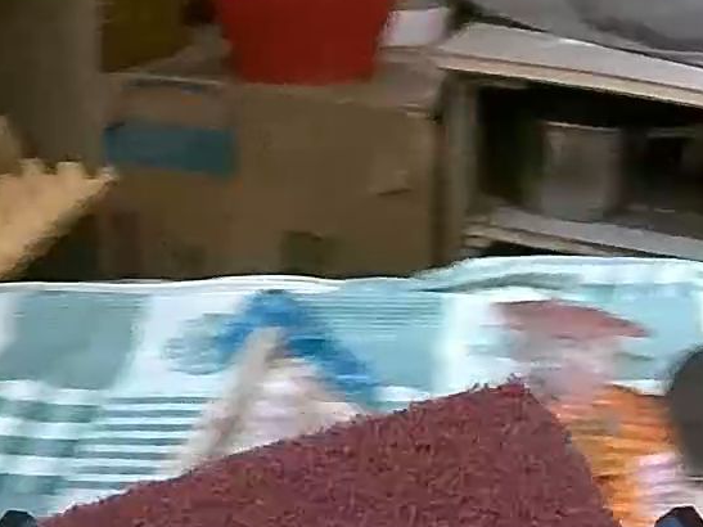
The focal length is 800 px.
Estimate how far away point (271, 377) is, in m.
0.292
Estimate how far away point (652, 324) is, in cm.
43.3
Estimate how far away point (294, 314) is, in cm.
37.6
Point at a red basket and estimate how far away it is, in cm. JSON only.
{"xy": [298, 19], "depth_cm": 75.8}
